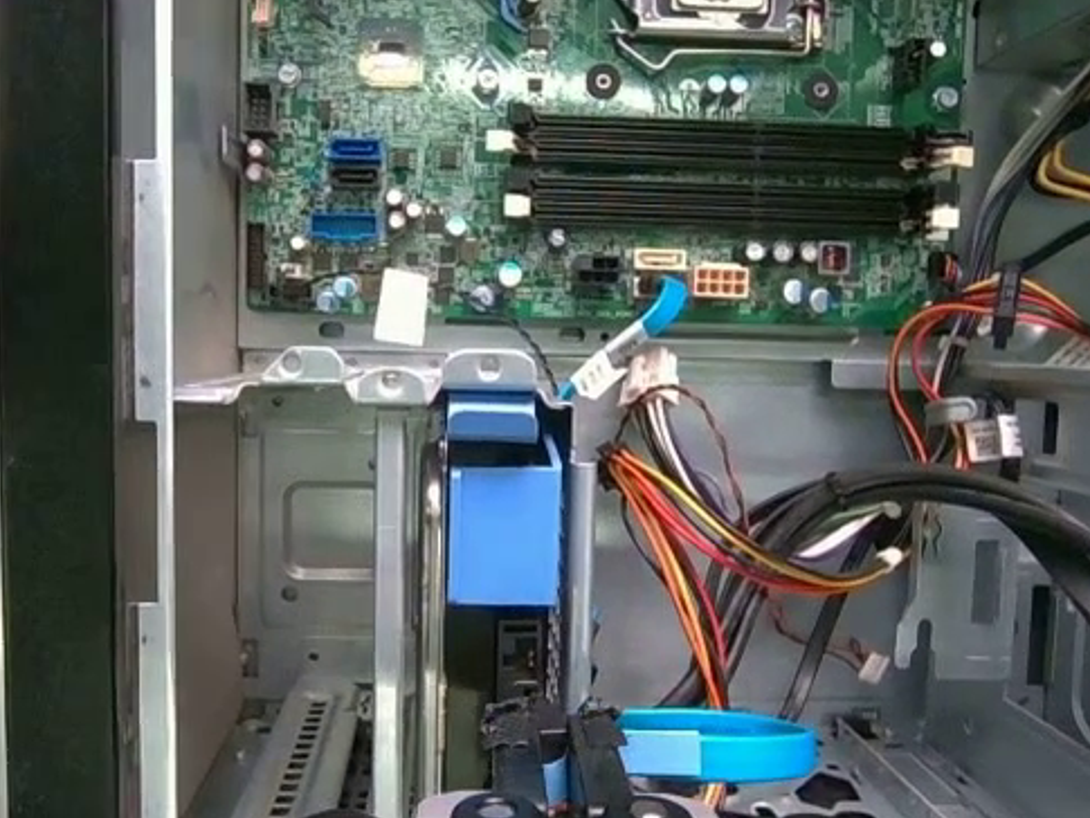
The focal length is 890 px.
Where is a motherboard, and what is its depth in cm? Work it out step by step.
Location: (553, 86)
Endpoints: (242, 83), (961, 96)
Apparent size = sqrt((961 - 242)^2 + (96 - 83)^2) = 719 px
Real size ≈ 24.5 cm
Distance from the camera = focal length * real size / apparent size = 890 * 24.5 / 719 = 30.3 cm
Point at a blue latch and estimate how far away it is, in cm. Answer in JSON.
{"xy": [774, 747], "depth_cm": 18.1}
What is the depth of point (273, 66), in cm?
29.7
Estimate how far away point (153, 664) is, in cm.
15.7
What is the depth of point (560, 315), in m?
0.307
